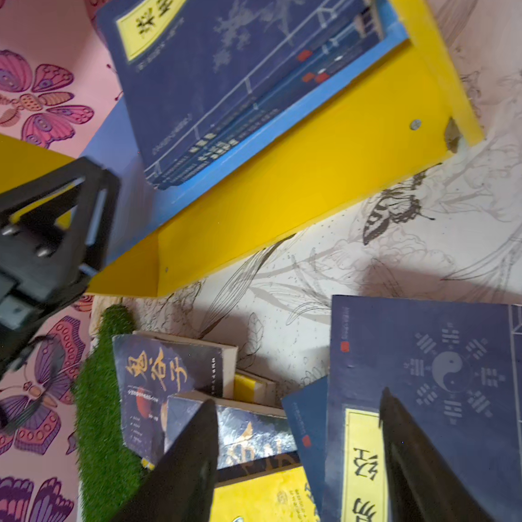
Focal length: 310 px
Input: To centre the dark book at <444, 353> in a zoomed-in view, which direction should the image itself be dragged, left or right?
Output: left
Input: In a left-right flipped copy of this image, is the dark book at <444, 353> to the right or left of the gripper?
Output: left
